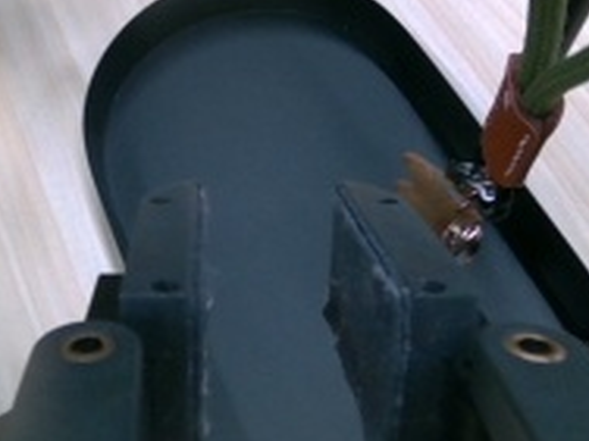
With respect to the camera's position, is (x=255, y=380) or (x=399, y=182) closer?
(x=255, y=380)

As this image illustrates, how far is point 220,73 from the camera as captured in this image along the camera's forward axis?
1.087 feet

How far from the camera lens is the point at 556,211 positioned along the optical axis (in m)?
0.306

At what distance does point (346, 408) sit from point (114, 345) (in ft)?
0.691

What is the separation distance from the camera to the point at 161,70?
0.332m

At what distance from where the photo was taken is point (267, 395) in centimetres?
26.9

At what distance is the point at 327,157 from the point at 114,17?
0.457 ft

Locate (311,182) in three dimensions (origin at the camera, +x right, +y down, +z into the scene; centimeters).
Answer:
(0.7, -1.7, 30.7)

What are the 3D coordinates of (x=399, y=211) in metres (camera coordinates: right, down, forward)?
(0.014, -0.001, 0.098)

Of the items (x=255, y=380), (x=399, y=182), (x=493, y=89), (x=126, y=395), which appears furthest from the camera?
(x=493, y=89)

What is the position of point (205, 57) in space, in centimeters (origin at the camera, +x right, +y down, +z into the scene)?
(-4.5, -8.1, 33.5)

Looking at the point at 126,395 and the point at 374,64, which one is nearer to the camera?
the point at 126,395

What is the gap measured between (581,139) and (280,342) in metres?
0.164

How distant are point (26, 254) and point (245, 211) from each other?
3.94 inches

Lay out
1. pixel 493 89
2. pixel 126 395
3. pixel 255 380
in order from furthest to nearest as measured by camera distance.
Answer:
1. pixel 493 89
2. pixel 255 380
3. pixel 126 395

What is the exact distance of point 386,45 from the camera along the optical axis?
32.1 cm

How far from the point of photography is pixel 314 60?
0.333 metres

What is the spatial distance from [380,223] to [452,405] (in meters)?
0.026

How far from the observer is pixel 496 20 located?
1.142 feet

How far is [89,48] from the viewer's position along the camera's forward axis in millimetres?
338

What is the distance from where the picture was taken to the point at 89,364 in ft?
0.219
